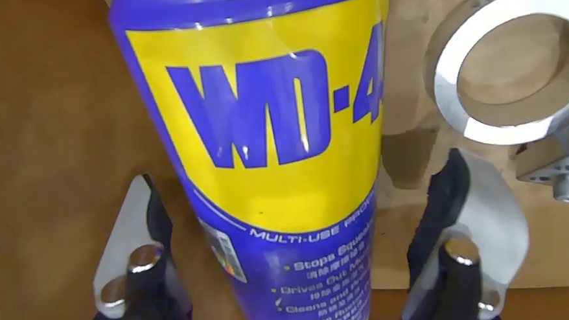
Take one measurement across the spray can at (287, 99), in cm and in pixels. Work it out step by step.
Real span: about 5.3 cm
Endpoints: (143, 99), (382, 99)
Span in the image = 382 - 143 = 239 px
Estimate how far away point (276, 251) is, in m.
0.08
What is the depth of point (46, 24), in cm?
10.0
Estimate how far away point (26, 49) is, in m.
0.09
